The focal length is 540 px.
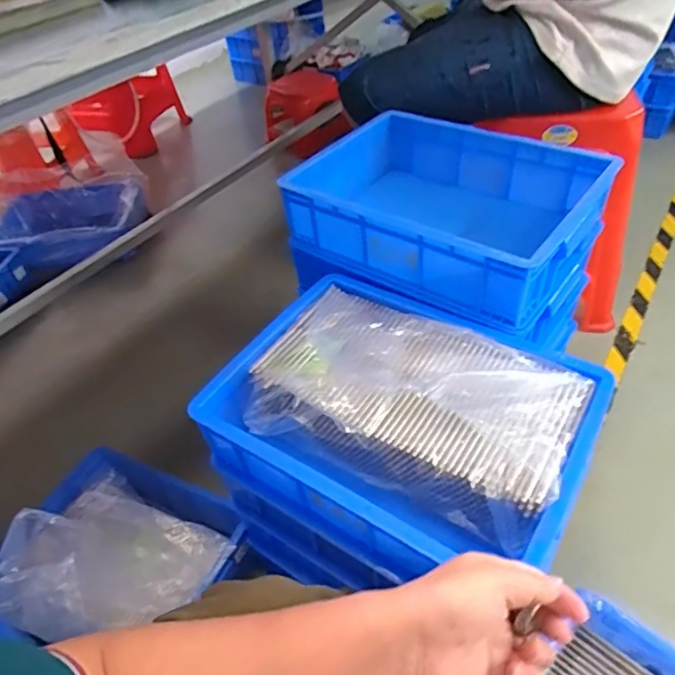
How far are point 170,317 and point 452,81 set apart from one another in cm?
95.6

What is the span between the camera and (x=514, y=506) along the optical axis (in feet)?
1.745

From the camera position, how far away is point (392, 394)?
62.9 centimetres

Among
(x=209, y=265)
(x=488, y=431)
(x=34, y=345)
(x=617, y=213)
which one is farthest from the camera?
(x=209, y=265)

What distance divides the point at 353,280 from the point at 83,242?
42.13 inches

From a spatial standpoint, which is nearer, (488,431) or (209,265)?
(488,431)

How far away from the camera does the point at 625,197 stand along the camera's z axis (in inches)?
40.09

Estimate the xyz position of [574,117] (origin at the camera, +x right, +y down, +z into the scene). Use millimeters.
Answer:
(418, -388, 943)

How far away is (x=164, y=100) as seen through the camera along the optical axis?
2.218m

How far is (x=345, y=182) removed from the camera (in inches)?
36.51

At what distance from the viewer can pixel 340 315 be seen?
0.741 metres

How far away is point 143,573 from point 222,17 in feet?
2.618

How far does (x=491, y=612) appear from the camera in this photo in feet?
1.073

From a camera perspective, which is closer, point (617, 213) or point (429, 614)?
point (429, 614)

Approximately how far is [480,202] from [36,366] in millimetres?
1175

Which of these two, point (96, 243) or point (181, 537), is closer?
point (181, 537)

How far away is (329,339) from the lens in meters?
0.696

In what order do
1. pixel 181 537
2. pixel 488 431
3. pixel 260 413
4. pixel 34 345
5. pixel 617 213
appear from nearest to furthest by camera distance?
1. pixel 488 431
2. pixel 260 413
3. pixel 181 537
4. pixel 617 213
5. pixel 34 345

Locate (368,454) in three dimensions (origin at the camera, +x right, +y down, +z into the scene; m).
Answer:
(0.036, 0.137, 0.625)

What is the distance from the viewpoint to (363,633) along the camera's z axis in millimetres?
322

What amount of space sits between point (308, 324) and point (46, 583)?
1.490 feet

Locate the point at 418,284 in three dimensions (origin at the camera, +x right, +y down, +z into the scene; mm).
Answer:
(113, -75, 754)

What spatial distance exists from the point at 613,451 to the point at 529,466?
61.7 cm
